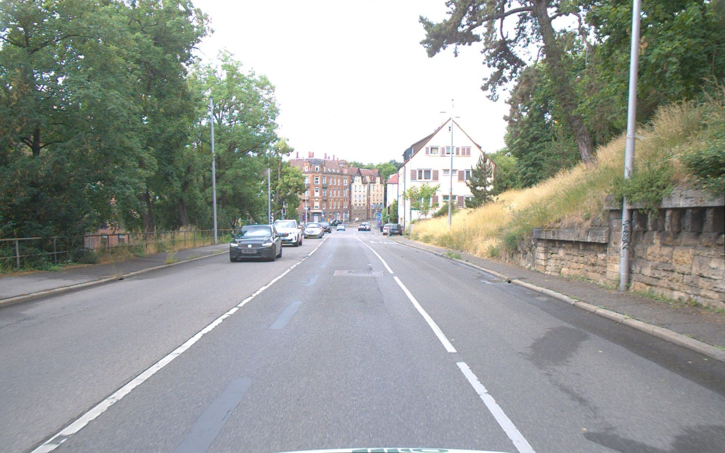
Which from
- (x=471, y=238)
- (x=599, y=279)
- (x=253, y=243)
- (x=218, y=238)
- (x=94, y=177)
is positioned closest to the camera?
(x=599, y=279)

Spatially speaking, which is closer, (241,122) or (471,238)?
(471,238)

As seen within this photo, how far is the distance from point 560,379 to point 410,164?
67559 millimetres

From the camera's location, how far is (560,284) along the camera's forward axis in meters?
14.8

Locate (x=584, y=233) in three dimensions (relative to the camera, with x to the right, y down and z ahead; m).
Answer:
(5.33, 0.24, 15.05)

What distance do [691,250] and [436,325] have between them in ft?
17.3

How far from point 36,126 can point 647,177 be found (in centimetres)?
1633

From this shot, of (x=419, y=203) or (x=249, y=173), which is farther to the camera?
(x=419, y=203)

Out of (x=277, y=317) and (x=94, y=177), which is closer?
(x=277, y=317)

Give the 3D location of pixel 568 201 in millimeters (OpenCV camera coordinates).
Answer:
(5734, -594, 17460)

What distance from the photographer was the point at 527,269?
19.3 m

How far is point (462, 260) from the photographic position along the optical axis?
25293 millimetres

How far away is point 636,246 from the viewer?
1305 centimetres

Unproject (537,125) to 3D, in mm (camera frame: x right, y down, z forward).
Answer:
(17875, -9843, 64489)

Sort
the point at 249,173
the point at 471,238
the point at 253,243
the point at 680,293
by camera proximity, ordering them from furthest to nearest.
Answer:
the point at 249,173, the point at 471,238, the point at 253,243, the point at 680,293

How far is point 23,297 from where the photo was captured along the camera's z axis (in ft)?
40.2

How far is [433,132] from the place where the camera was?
75.0m

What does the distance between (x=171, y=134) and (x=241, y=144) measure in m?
23.3

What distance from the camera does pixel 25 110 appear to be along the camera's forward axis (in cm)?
1972

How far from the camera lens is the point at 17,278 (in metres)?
15.2

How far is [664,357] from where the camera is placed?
24.2ft

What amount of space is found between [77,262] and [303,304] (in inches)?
466

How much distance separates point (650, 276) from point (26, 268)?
15869 mm
